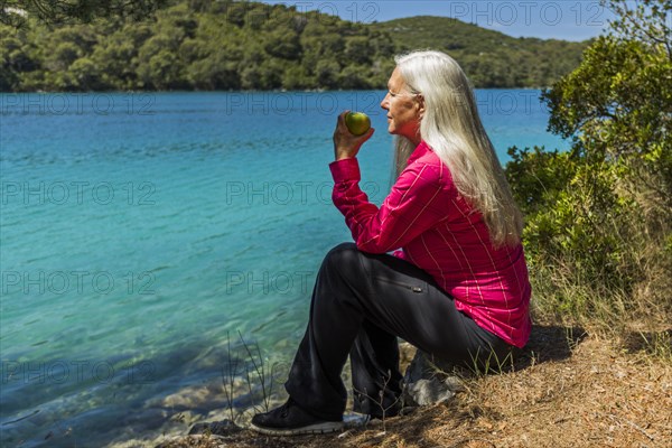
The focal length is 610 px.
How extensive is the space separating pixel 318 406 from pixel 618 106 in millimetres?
3935

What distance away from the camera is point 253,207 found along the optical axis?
14.2m

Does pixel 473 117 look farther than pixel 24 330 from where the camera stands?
No

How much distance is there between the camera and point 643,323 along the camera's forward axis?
3605 mm

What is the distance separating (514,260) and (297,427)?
4.14 feet

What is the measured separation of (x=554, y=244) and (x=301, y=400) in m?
2.36

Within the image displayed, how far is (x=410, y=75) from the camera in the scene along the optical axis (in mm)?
2639

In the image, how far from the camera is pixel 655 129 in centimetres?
488

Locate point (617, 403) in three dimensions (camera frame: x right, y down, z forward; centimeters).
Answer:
(120, 77, 260)

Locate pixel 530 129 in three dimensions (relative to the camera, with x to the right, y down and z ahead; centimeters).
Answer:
(1095, -533, 3431)

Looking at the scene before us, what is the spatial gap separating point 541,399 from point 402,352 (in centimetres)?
236

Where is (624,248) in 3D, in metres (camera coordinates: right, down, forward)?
(2.06, 0.17, 4.34)

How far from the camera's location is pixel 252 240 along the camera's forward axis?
36.6 ft

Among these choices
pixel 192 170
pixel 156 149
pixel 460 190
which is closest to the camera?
pixel 460 190

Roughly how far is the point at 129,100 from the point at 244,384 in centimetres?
7175

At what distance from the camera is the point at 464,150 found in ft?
8.27

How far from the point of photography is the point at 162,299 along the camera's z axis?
25.8 feet

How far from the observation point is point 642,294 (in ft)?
13.1

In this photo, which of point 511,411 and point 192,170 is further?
point 192,170

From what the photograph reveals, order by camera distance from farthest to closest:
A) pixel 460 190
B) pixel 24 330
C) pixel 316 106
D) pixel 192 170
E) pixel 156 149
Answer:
pixel 316 106 → pixel 156 149 → pixel 192 170 → pixel 24 330 → pixel 460 190

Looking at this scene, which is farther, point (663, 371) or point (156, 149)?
point (156, 149)

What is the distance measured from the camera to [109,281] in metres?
8.77

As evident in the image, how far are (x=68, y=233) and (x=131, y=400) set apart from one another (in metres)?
7.60
